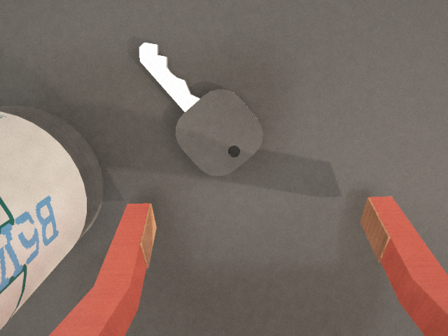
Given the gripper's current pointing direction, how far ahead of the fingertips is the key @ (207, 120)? Approximately 18 mm
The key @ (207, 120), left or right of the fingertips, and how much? 16 mm left
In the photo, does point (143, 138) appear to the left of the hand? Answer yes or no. Yes
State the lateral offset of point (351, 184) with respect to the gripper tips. 33 mm right
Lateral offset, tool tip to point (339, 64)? 26 mm right
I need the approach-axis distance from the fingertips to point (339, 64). Approximately 26 mm
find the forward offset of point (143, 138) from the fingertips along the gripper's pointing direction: Approximately 19 mm
